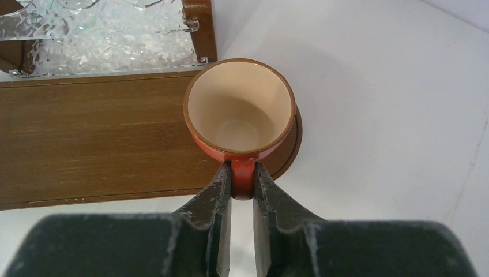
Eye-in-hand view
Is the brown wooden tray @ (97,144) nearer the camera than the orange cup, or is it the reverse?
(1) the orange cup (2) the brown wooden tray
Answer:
1
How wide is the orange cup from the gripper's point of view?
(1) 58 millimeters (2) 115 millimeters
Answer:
1
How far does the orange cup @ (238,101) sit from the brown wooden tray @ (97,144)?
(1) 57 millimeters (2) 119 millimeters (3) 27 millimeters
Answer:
2
